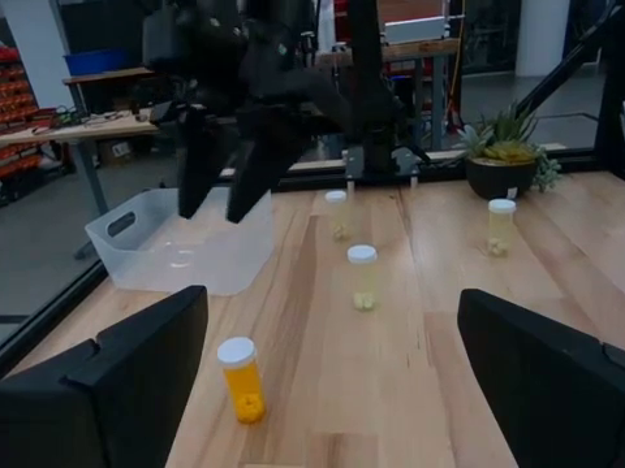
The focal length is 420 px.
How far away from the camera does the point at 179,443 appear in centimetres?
29.2

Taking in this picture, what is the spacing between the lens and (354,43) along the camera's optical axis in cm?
62.0

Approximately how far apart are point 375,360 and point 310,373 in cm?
5.5

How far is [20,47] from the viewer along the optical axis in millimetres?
4161

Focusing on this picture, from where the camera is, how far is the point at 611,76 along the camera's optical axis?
636mm

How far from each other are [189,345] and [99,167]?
500.9cm

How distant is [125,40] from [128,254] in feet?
14.840

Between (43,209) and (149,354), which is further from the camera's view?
(43,209)

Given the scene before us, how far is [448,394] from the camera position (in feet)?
1.019

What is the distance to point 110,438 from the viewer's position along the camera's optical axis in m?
0.061

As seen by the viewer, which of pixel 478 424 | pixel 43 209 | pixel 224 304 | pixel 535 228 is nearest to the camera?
pixel 478 424

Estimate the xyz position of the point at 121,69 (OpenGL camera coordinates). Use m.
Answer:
(-1.896, 1.634, -4.135)

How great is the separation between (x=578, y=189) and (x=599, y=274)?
24.9 centimetres

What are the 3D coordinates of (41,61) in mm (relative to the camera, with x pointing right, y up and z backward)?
(-2781, 1765, -4233)

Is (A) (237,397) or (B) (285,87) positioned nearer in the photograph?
(B) (285,87)

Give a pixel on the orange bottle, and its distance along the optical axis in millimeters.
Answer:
[241,378], 288 millimeters

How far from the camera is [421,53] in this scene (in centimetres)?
209.0

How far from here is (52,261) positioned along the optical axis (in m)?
2.669
